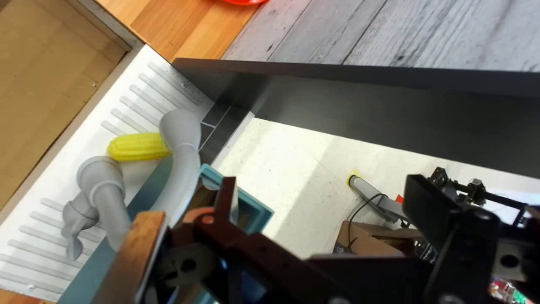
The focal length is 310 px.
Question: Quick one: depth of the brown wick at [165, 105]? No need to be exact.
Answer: This photo doesn't show any brown wick.

